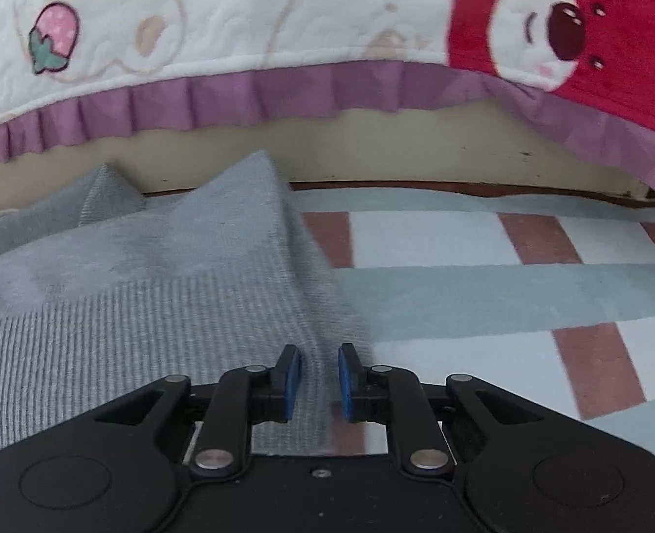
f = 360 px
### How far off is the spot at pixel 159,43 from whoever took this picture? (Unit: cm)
It's roughly 23.1 cm from the lens.

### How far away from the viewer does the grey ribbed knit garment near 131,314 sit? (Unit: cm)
The grey ribbed knit garment near 131,314 sits about 17.0 cm away.

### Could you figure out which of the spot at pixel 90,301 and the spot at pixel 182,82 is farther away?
The spot at pixel 182,82.

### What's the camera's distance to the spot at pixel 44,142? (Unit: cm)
That's 27.9 cm.

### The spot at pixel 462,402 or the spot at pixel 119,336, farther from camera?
I'd go with the spot at pixel 119,336.

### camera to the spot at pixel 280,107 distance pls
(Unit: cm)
27.0 cm, roughly.

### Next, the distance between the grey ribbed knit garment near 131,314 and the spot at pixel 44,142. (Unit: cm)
Roughly 26.8 cm.

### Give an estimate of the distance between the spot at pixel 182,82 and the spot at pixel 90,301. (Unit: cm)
Straight line: 18.8 cm.

